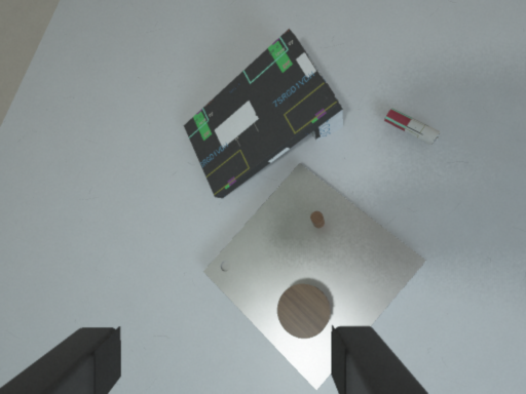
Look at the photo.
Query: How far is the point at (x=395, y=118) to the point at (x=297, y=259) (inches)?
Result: 6 inches
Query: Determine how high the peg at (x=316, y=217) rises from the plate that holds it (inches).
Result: 1 inch
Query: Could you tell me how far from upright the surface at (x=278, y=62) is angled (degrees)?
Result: 70°
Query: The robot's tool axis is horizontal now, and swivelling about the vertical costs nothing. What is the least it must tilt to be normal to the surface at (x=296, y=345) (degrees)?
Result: 90°
